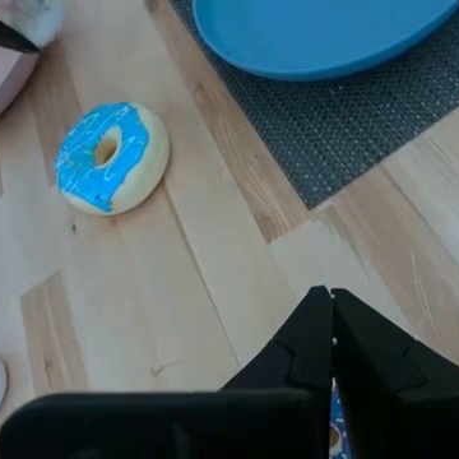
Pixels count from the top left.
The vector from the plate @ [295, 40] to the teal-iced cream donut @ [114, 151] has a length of 14.4 cm.
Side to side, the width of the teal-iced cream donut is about 8.0 cm.
